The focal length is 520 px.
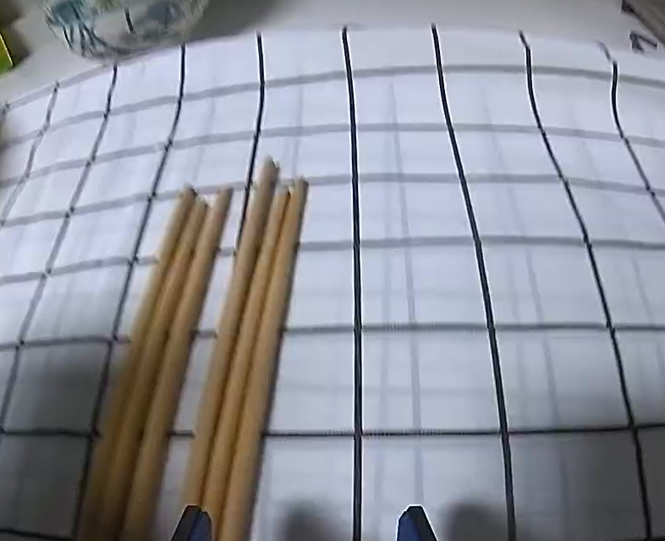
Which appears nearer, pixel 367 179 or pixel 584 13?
pixel 367 179

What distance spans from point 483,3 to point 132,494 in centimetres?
40.0

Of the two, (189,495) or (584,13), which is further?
(584,13)

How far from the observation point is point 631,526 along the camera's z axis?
129mm

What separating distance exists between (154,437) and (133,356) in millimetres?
35

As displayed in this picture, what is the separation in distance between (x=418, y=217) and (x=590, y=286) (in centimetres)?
7.4

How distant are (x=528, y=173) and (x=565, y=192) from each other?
19 millimetres

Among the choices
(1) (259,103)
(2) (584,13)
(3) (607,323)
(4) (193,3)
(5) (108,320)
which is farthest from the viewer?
(2) (584,13)

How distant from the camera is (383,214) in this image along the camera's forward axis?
8.48 inches

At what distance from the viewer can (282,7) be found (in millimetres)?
372

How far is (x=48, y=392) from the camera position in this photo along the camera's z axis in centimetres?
17.7

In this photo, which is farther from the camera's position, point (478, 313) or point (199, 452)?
point (478, 313)

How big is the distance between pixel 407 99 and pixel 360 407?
17.0 cm

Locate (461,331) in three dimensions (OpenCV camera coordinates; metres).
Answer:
(0.045, 0.020, 0.178)

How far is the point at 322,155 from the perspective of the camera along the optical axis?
9.55 inches

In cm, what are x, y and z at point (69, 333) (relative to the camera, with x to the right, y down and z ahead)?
(-10.7, 2.2, 19.3)

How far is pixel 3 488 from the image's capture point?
153mm

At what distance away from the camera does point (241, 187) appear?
0.770 ft

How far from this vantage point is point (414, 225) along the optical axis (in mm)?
210

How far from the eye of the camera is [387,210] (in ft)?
0.711

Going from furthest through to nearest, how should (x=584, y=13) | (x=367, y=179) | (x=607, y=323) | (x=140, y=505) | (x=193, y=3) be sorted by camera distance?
(x=584, y=13)
(x=193, y=3)
(x=367, y=179)
(x=607, y=323)
(x=140, y=505)

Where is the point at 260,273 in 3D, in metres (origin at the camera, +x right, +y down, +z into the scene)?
(-0.027, 0.001, 0.198)

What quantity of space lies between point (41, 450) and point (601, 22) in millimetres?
463
